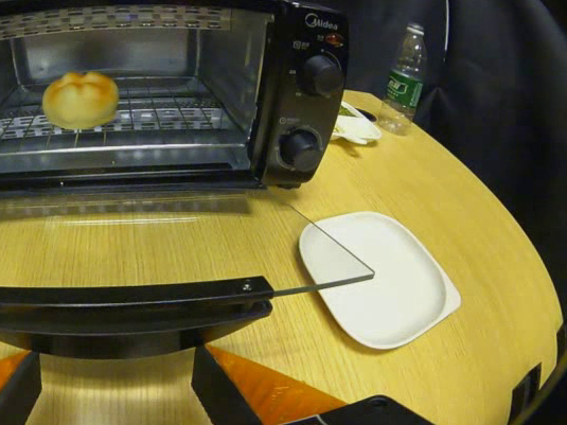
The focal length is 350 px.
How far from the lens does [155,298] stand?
0.109 meters

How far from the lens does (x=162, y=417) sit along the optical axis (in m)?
0.140

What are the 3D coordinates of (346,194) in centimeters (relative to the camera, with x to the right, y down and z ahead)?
(6.7, -2.0, 35.1)

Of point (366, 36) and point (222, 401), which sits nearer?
point (222, 401)

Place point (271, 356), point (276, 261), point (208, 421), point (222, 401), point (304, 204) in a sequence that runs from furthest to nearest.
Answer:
point (304, 204), point (276, 261), point (271, 356), point (208, 421), point (222, 401)

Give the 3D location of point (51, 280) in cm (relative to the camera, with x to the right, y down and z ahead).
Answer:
(-14.4, 5.3, 17.5)

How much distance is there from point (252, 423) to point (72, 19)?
31.8cm

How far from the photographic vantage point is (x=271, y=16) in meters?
0.206

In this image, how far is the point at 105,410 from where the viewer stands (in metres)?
0.130

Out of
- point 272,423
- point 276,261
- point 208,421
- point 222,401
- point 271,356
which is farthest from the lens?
point 276,261

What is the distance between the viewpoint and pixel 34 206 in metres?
0.216

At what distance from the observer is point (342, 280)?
0.248 metres

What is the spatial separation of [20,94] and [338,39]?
0.344m

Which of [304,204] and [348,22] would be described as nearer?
[348,22]

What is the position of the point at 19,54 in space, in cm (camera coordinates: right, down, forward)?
(-27.7, -21.9, 26.1)

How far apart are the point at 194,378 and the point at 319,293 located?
0.398 feet

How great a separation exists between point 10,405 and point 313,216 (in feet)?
0.890

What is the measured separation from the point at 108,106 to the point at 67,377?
23.5 cm

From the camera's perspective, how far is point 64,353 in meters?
0.101

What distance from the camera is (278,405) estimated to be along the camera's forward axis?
100 millimetres

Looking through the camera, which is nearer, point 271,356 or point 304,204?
point 271,356

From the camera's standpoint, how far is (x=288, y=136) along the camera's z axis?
260 mm

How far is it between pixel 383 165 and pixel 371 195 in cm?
8.8
